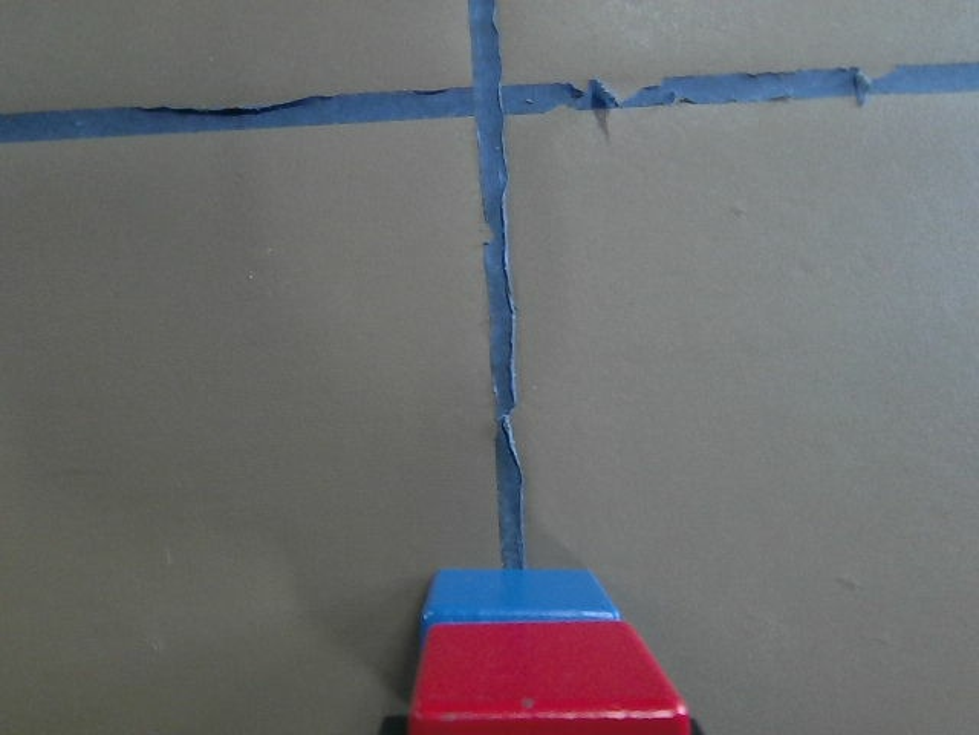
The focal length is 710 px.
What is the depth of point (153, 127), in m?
0.235
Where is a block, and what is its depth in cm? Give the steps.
Pixel: (491, 677)
Edges: (418, 678), (666, 678)
Size in the image = 666 − 418 = 248 px
Real size ≈ 5.1 cm
Distance = focal length × real size ÷ size in the image = 710 × 5.1 ÷ 248 = 14.6 cm
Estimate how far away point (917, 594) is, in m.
0.231
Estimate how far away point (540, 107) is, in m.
0.238
